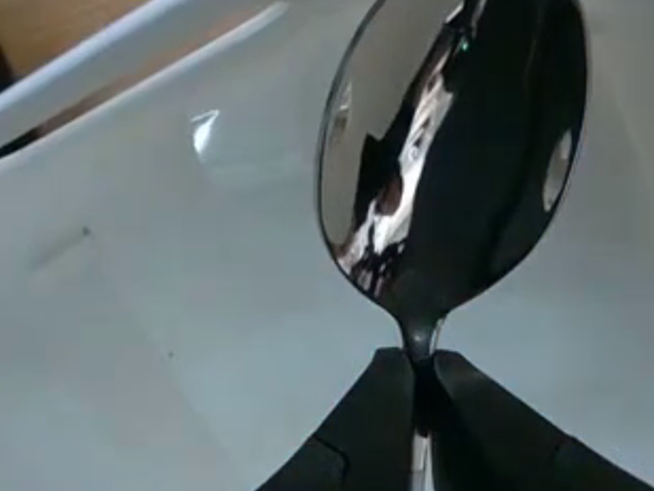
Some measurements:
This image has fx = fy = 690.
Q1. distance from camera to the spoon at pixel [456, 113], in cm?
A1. Looks like 9.3 centimeters.

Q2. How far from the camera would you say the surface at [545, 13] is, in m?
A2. Close to 0.090 meters.

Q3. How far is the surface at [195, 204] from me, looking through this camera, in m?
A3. 0.164 meters from the camera.

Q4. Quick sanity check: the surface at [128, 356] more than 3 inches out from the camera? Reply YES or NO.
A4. YES

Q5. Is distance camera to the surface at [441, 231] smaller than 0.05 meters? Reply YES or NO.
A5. NO

